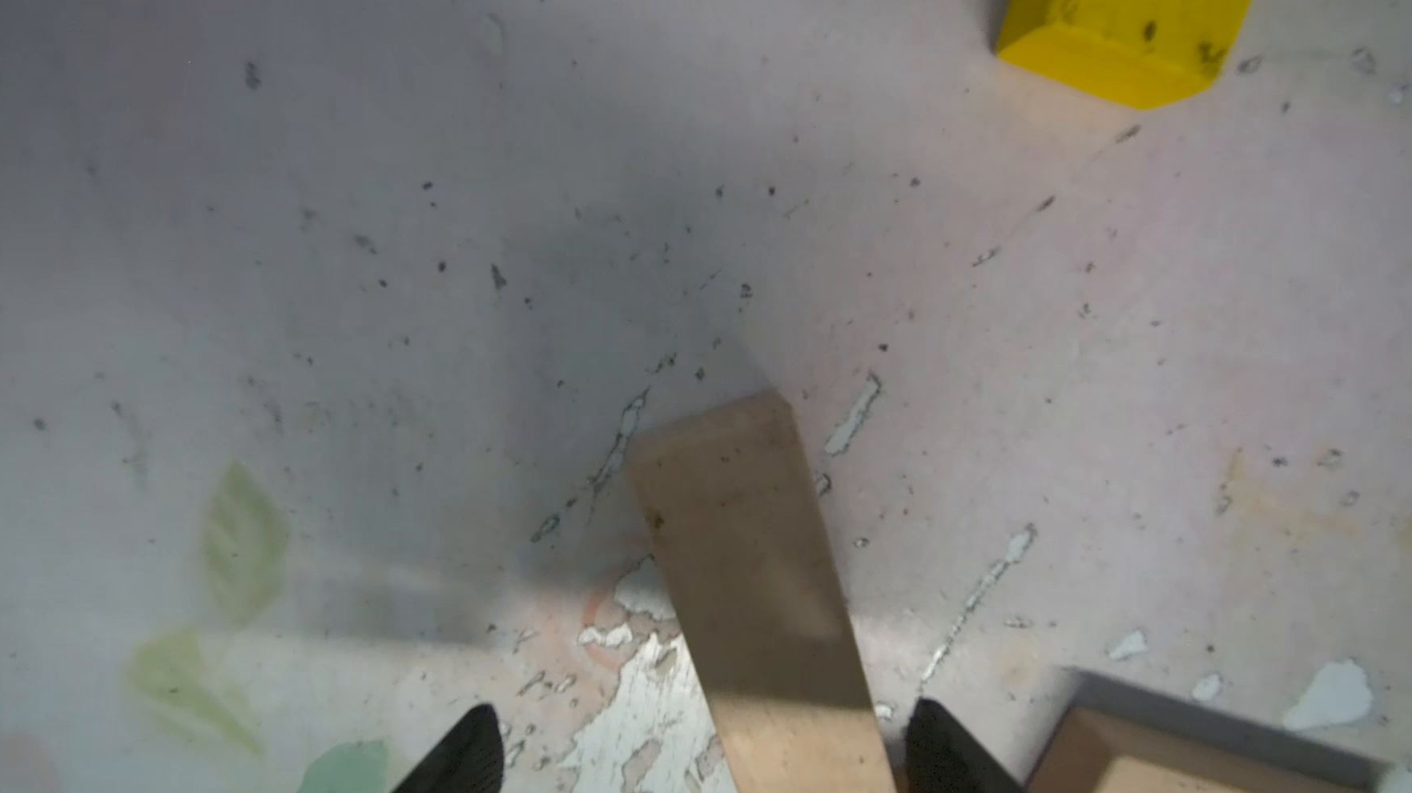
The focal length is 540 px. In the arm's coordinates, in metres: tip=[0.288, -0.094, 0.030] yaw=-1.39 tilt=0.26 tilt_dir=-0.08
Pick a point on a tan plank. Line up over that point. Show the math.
Tan plank: at (760, 622)
Where the gripper would land: (702, 698)
Gap right in the picture ≈ 0.010 m
Gap up in the picture ≈ 0.014 m
Picture right, in the arm's axes = (cos(yaw), sin(yaw)) = (cos(-1.39), sin(-1.39)) = (0.180, -0.984)
Picture up, in the arm's axes = (-sin(yaw), cos(yaw)) = (0.984, 0.180)
Move = gap right * picture right + gap up * picture up = 0.010 * (0.180, -0.984) + 0.014 * (0.984, 0.180) = (0.016, -0.007) m
New position = tip + move = (0.288, -0.094) + (0.016, -0.007) = (0.304, -0.101) m
Distance to move = sqrt(0.016^2 + (-0.007)^2) = 0.017 m
Already lined up (within 0.02 m)? 0.017 < 0.02, so yes
